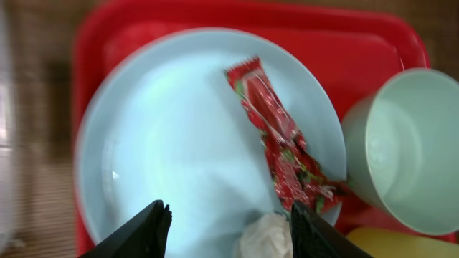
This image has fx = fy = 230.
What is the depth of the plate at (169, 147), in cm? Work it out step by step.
Physical size ~ 17.6 cm
Edges: (85, 221), (306, 69)
Size in the image = sqrt((306 - 85)**2 + (221 - 69)**2) = 268 px
Distance from the camera = focal length * physical size / size in the image = 230 * 17.6 / 268 = 15.1 cm
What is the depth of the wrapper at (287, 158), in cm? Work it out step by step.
Physical size ~ 12.7 cm
Edges: (229, 69), (322, 211)
Size in the image = sqrt((322 - 229)**2 + (211 - 69)**2) = 170 px
Distance from the camera = focal length * physical size / size in the image = 230 * 12.7 / 170 = 17.2 cm
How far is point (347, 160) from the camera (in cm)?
17.5
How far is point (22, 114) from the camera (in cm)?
15.1
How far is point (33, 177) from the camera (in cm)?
15.0
